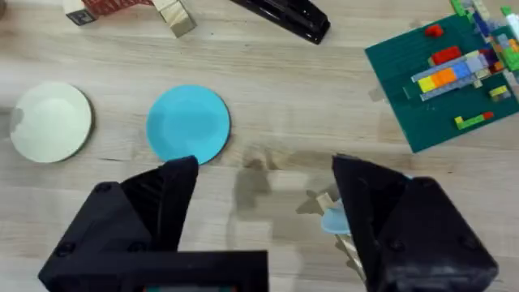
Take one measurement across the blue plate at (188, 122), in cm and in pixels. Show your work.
Physical size ≈ 11.6 cm
Opposite edges: (147, 120), (230, 127)
Size in the image = √((230 - 147)² + (127 - 120)²) = 83 px
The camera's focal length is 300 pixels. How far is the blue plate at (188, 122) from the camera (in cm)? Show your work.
Distance from the camera = focal length · physical size / size in the image = 300 · 11.6 / 83 = 41.9 cm
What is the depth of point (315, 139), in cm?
40.4
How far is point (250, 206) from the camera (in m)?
0.394
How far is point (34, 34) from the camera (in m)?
0.443
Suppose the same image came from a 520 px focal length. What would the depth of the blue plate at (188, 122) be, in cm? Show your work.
Distance from the camera = focal length · physical size / size in the image = 520 · 11.6 / 83 = 72.7 cm
